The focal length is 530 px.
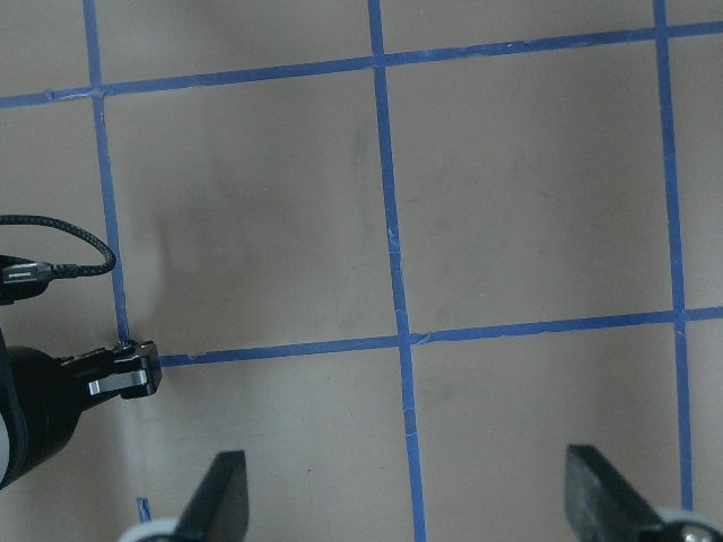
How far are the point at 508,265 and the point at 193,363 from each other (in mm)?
290

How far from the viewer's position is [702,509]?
0.47 m

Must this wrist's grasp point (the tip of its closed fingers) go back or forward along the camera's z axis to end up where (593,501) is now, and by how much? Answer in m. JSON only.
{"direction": "back", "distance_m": 0.033}

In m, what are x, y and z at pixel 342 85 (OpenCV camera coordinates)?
(-0.018, -0.158, 0.448)

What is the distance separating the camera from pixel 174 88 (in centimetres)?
45.1

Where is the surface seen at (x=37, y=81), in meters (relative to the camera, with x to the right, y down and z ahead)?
(-0.283, -0.164, 0.453)

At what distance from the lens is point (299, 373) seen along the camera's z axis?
466 mm

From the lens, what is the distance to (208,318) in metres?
0.47

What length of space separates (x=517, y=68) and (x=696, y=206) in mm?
193

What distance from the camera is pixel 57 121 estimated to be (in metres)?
0.46

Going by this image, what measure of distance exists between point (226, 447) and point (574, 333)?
0.33 m

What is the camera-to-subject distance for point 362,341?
0.46 m

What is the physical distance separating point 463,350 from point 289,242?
0.18 meters

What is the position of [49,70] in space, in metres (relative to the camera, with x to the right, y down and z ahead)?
(-0.272, -0.174, 0.452)

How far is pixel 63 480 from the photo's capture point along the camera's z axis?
1.568ft

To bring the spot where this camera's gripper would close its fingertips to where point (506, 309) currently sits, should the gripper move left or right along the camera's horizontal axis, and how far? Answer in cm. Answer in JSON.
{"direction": "right", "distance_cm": 11.3}

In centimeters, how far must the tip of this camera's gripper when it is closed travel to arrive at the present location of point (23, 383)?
25.3

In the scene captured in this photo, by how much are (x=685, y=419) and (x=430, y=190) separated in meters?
0.30

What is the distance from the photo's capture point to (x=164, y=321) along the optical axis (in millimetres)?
466

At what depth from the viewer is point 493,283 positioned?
17.99 inches

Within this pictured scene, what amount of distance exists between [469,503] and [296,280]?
25.2 centimetres

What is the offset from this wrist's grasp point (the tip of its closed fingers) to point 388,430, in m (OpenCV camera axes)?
(0.010, 0.085, 0.308)
